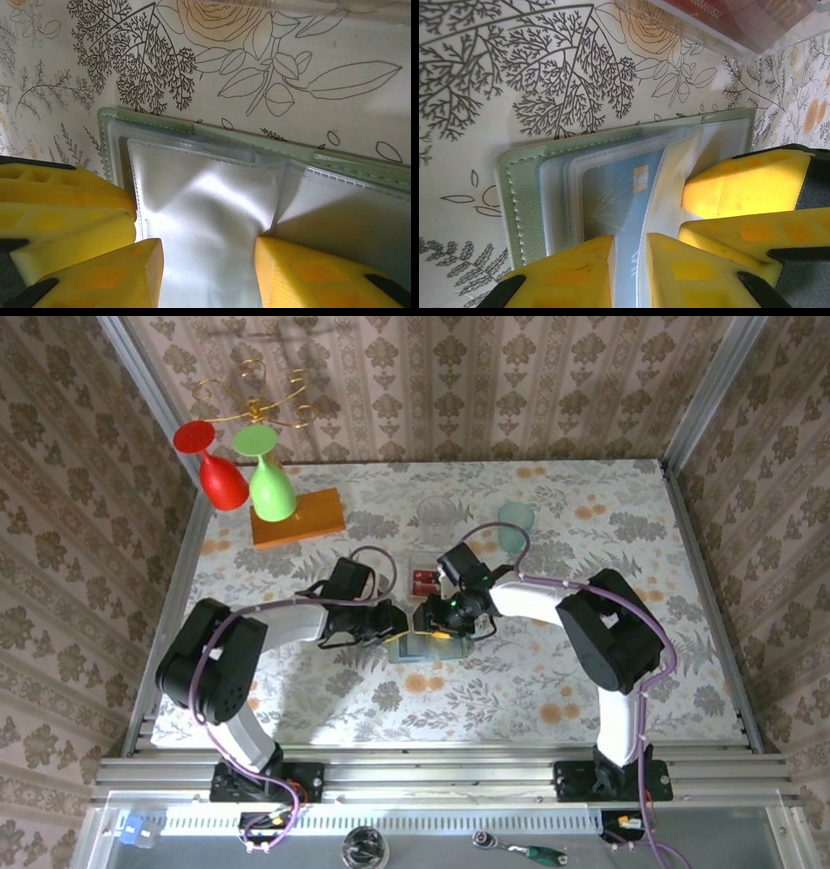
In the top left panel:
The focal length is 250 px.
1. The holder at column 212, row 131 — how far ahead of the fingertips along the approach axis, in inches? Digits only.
0.7
